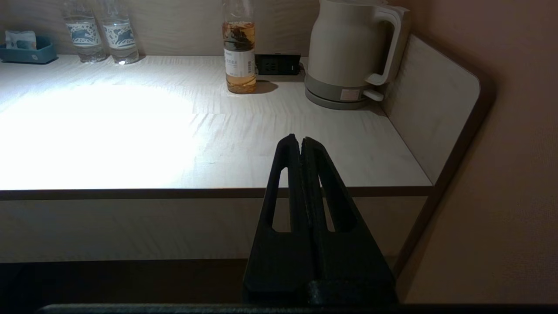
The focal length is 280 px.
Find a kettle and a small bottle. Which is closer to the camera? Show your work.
Kettle: at (347, 42), depth ≈ 48.2 cm
Small bottle: at (115, 20), depth ≈ 65.6 cm
Depths: 48.2 < 65.6
Answer: kettle
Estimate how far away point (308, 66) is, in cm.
56.9
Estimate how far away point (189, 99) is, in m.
0.572
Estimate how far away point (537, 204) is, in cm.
28.1
